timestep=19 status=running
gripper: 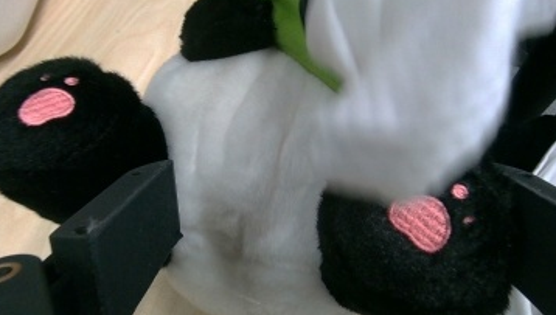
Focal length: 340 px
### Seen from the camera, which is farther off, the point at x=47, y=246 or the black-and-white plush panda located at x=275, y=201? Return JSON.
{"answer": "point at x=47, y=246"}

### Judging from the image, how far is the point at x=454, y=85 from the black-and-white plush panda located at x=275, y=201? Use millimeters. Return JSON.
{"answer_mm": 53}

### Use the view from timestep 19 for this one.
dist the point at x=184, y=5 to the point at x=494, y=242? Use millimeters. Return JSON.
{"answer_mm": 268}

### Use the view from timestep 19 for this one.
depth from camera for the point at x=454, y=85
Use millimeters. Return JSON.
{"answer_mm": 65}

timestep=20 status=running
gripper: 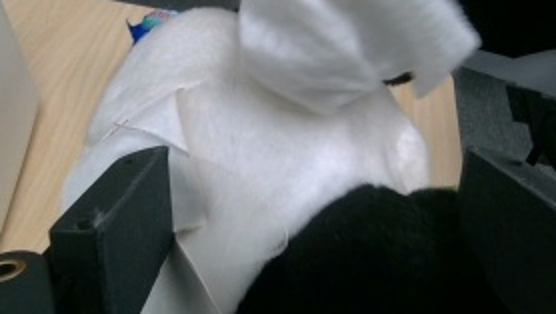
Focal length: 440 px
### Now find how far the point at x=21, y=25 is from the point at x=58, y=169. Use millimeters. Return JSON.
{"answer_mm": 203}

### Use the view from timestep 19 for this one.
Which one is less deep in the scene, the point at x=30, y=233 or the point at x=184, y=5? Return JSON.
{"answer": "point at x=30, y=233"}

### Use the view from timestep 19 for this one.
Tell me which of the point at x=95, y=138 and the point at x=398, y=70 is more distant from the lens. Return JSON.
{"answer": "point at x=95, y=138"}

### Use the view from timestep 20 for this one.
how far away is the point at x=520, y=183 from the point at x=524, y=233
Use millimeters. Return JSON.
{"answer_mm": 9}

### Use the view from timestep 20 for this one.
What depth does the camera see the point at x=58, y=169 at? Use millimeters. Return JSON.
{"answer_mm": 336}

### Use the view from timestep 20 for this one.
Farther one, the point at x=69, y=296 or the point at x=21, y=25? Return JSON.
{"answer": "point at x=21, y=25"}

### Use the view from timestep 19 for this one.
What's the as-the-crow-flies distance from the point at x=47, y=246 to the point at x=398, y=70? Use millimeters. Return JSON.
{"answer_mm": 197}

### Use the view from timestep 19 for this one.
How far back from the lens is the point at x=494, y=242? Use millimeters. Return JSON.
{"answer_mm": 70}

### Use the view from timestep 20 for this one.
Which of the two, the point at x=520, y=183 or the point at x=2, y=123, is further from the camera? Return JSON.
{"answer": "point at x=2, y=123"}

